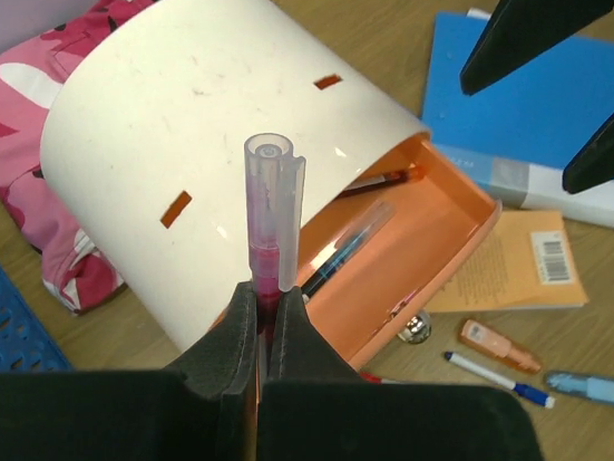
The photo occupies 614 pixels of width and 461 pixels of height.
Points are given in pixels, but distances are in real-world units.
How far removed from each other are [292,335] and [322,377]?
0.06 metres

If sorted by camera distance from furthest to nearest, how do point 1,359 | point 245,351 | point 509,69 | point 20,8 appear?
point 20,8
point 1,359
point 509,69
point 245,351

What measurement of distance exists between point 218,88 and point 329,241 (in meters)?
0.12

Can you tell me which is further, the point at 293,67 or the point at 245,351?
the point at 293,67

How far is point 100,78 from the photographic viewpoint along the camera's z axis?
245 millimetres

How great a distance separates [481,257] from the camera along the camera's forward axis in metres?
0.46

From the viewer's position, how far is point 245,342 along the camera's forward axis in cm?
9.2

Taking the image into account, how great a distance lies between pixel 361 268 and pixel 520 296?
245 mm

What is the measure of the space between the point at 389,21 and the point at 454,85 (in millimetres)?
124

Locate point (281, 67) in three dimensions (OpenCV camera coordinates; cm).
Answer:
(-1.5, -9.3, 25.2)

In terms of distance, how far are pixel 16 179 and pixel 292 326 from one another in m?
0.46

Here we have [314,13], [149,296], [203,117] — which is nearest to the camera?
[203,117]

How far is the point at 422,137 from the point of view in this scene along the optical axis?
0.28 meters

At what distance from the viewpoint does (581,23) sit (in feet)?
0.67

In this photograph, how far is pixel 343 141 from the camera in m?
0.23

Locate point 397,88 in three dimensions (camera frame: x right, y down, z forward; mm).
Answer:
(110, -172, 538)

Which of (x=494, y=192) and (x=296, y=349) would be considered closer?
(x=296, y=349)

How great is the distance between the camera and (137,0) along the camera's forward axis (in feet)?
1.59

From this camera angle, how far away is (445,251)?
289mm

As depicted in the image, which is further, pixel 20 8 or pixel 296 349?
pixel 20 8

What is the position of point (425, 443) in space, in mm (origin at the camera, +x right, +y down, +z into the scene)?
(8, 15, 31)

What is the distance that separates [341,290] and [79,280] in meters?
0.28

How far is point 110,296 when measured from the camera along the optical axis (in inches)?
17.77
